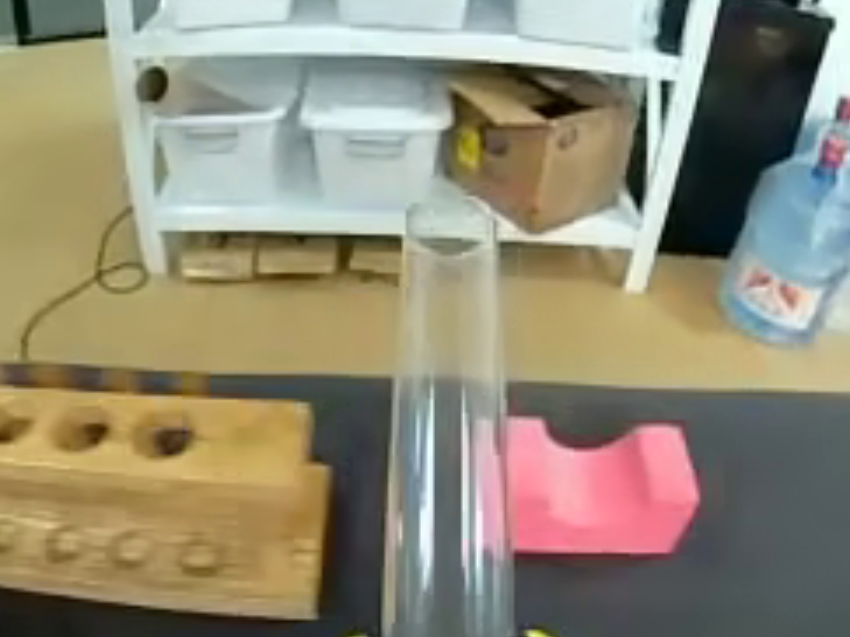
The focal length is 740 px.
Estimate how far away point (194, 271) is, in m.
1.601
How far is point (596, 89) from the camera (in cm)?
153.1
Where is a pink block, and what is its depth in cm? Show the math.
Pixel: (596, 484)
Edges: (600, 553), (604, 441)
Size in pixels = √((604 - 600)² + (553 - 441)²) = 112 px
True size ≈ 4.8 cm
Depth = focal length · true size / size in pixels = 740 · 4.8 / 112 = 31.7 cm
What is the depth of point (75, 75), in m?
2.484
